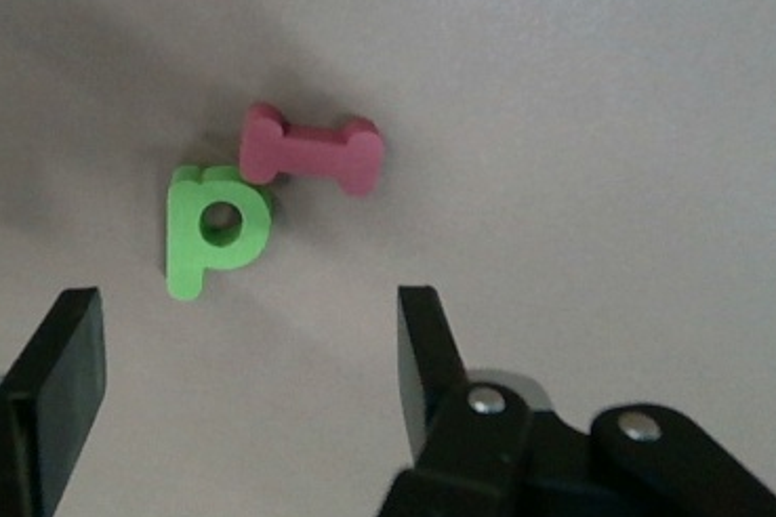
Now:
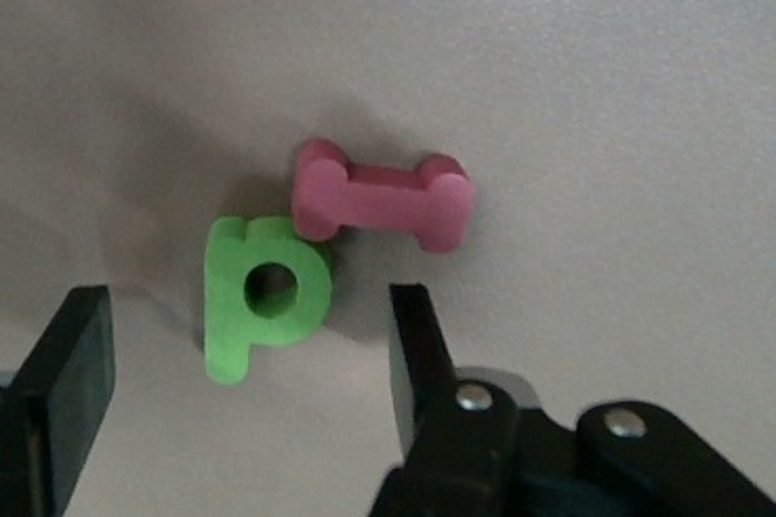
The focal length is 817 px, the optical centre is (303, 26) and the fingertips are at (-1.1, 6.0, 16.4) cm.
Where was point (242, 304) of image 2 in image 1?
[198, 235]
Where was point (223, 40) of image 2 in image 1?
[185, 11]
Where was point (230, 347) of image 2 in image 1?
[187, 270]
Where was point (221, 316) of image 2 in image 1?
[180, 245]
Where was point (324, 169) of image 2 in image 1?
[265, 126]
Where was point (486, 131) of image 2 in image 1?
[398, 96]
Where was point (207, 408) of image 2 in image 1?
[168, 321]
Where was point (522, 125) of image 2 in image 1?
[427, 92]
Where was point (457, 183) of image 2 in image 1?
[372, 140]
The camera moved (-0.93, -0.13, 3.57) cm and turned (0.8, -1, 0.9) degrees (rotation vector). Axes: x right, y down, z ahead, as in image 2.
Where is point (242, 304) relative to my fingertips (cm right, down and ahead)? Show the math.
Same point in image 1: (198, 235)
Lens distortion: small
Without the rotation = (198, 235) rotated by (-0.8, 1, -0.9) degrees = (215, 248)
Shift in y = 248 − 304 = -56 px
Pixels from centre = 248 − 26 = 222 px
Depth = (focal length × move down − pixels from centre × move ahead) ÷ shift = (817 × (-0.13) − 222 × 3.57) ÷ (-56) = (-106.21 − 792.54) ÷ (-56) = -898.75 ÷ (-56) = 16.0 cm
Right of the camera = (x − centre x) × depth ÷ focal length = (242 − 303) × 16.0 ÷ 817 = -1.2 cm
Down from the camera = (y − centre y) × depth ÷ focal length = (304 − 26) × 16.0 ÷ 817 = 5.4 cm
Offset = (right, down, depth) − fingertips = (-1.2, 5.4, 16.0) − (-1.1, 6.0, 16.4) = (-0.1, -0.6, -0.4) cm
Between the fingers? yes
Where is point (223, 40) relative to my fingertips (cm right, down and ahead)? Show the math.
Same point in image 1: (185, 11)
Lens distortion: small, but the shift is too small to rely on once the turn is undone
Depth ≈ 14.7 cm
Right of the camera = (x − centre x) × depth ÷ focal length = (223 − 303) × 14.7 ÷ 817 = -1.4 cm
Down from the camera = (y − centre y) × depth ÷ focal length = (40 − 26) × 14.7 ÷ 817 = 0.3 cm
Offset = (right, down, depth) − fingertips = (-1.4, 0.3, 14.7) − (-1.1, 6.0, 16.4) = (-0.3, -5.7, -1.7) cm
Between the fingers? no
